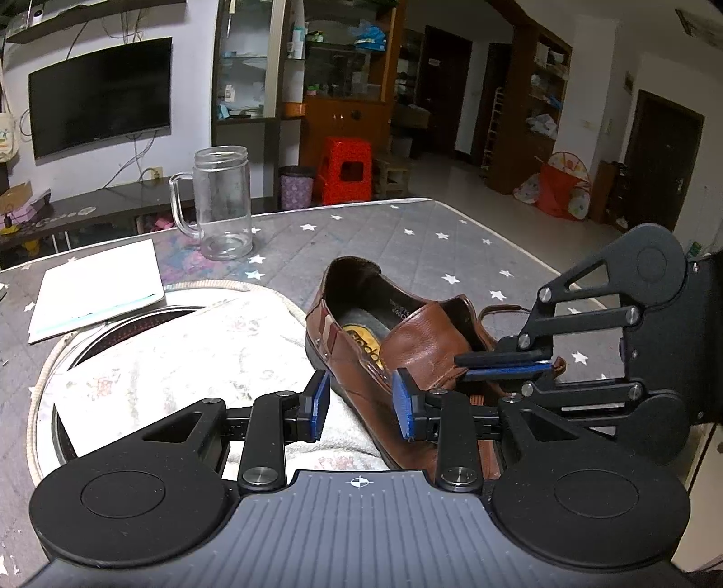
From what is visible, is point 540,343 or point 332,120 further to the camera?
point 332,120

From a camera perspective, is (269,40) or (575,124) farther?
(575,124)

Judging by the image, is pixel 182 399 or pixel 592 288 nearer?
pixel 592 288

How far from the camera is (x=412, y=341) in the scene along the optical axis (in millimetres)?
214

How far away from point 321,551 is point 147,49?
2.447m

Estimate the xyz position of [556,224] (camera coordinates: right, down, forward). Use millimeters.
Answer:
(2109, -773, 3110)

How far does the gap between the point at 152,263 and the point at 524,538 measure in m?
0.476

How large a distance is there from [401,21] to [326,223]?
8.452 ft

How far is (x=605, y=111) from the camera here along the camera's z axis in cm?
277.1

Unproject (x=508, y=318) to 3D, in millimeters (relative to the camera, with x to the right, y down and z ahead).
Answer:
(185, 26, 391)

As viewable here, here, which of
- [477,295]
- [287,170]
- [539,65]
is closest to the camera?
[477,295]

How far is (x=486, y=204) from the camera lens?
3212 millimetres

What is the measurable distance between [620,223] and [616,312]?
4.843m

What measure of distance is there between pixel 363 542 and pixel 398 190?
9.031ft

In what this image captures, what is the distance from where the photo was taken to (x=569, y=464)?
0.055 meters

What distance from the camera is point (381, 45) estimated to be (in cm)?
213.2

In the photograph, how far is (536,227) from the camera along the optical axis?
2893 mm

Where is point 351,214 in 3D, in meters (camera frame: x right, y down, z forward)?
(-0.014, -0.150, 0.607)

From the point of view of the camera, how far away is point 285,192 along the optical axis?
212.0cm

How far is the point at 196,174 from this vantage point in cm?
36.8

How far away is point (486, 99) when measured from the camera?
392.8 centimetres

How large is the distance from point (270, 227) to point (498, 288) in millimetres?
360

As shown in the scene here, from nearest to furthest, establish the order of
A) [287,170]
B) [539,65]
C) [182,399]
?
1. [182,399]
2. [287,170]
3. [539,65]
